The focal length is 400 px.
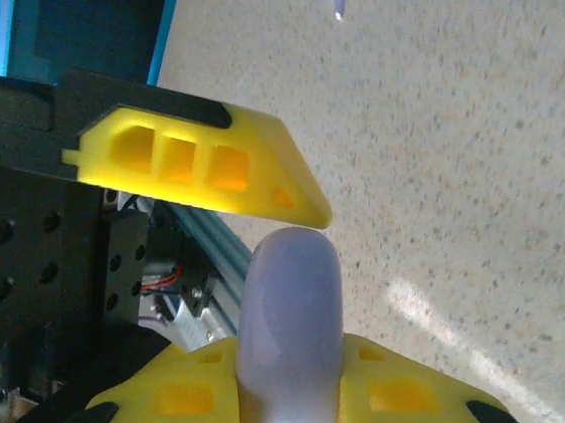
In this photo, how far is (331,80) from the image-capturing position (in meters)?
0.324

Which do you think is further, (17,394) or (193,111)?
(17,394)

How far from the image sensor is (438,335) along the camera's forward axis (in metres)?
0.236

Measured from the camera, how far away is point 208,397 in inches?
2.74

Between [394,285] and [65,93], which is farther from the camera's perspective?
[394,285]

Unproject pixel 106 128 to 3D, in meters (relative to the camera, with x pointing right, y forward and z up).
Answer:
(-0.041, 0.092, 0.020)

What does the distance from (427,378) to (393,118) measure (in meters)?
0.230

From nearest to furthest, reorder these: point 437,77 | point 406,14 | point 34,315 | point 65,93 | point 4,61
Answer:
point 65,93 → point 34,315 → point 437,77 → point 406,14 → point 4,61

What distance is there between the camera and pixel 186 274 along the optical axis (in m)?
0.484

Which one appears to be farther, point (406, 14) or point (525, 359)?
point (406, 14)

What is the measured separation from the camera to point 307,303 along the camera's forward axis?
0.231 ft

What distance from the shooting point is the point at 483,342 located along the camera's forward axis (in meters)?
0.215

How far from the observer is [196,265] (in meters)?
0.469

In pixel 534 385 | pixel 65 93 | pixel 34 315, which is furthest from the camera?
pixel 534 385

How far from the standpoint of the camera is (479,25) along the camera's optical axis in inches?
9.05

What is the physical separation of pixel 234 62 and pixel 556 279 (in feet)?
1.246

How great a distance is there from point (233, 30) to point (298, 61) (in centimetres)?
14.2

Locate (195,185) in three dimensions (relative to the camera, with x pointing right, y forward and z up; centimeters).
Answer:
(-2.1, 9.5, 0.6)

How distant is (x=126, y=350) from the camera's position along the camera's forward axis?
0.495ft

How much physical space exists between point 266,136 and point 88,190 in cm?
6.9

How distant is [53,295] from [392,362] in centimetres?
10.6

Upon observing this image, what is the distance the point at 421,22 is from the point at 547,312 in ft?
0.633

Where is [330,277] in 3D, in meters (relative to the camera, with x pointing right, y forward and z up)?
(0.009, 0.074, -0.012)
